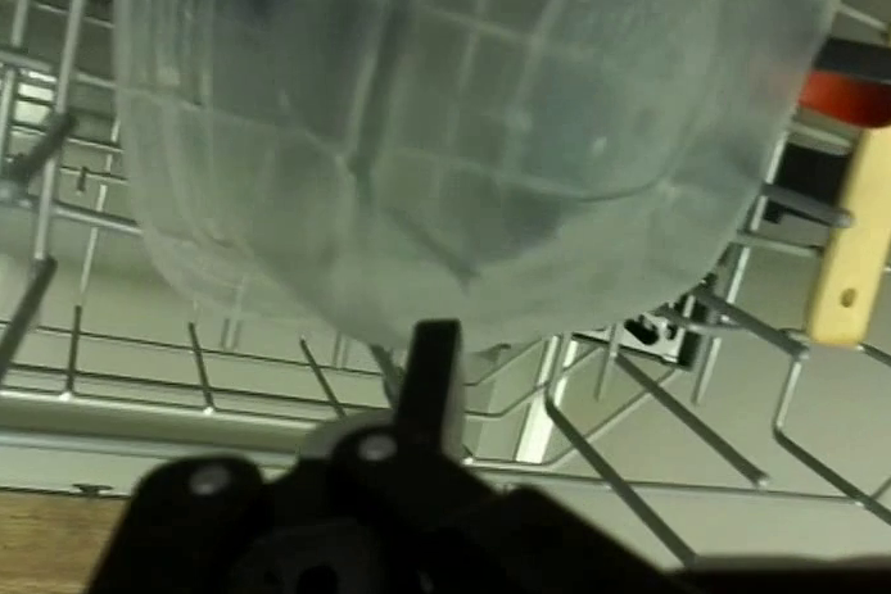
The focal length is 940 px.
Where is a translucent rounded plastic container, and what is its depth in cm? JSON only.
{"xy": [491, 90], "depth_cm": 19.4}
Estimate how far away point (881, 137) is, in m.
0.323
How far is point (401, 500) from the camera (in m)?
0.105
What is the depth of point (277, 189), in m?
0.201
